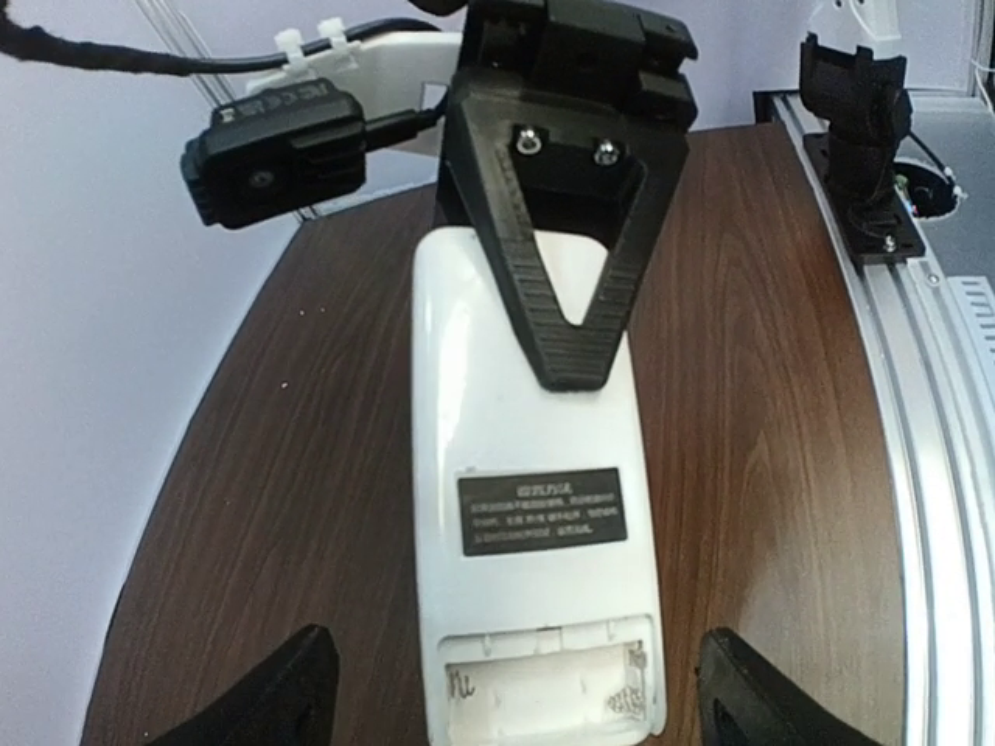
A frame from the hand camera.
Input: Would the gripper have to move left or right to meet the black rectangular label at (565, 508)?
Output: right
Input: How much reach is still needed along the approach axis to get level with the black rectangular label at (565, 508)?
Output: about 2.7 cm
